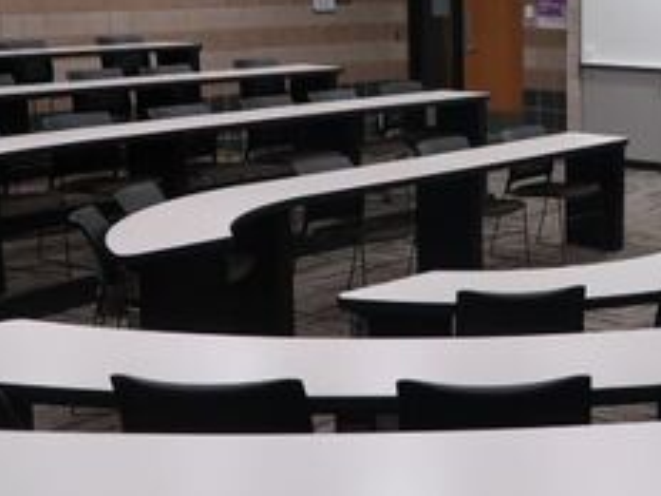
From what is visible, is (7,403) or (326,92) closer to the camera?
(7,403)

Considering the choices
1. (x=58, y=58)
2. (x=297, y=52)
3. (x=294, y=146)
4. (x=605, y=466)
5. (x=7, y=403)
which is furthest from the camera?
(x=297, y=52)

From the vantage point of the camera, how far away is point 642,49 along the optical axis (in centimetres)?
1170

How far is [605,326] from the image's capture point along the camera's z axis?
6.69 meters

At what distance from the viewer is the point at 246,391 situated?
328 cm

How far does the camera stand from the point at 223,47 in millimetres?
13258

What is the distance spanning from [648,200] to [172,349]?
712 centimetres

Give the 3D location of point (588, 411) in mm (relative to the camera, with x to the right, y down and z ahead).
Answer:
(572, 366, 3236)

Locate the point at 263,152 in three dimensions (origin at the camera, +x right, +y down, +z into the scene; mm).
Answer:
(-427, -619, 9589)

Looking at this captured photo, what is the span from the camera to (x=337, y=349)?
3.72 metres

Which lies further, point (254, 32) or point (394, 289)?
point (254, 32)

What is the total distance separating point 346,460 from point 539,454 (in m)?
0.34

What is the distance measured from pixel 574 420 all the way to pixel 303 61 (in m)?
10.8

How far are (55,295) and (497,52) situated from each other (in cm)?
724

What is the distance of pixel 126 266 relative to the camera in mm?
5555

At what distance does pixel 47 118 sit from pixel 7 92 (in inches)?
24.1

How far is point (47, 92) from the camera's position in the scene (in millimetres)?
9077

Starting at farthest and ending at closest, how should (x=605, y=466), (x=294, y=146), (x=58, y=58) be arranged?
(x=58, y=58)
(x=294, y=146)
(x=605, y=466)

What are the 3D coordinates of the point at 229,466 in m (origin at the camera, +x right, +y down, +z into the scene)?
(-0.17, 0.38, 2.63)

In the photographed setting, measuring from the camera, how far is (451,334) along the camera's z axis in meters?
4.62

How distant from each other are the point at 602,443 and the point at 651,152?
30.9 feet

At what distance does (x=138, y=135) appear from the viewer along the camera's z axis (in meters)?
7.95

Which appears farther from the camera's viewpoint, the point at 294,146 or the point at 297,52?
the point at 297,52
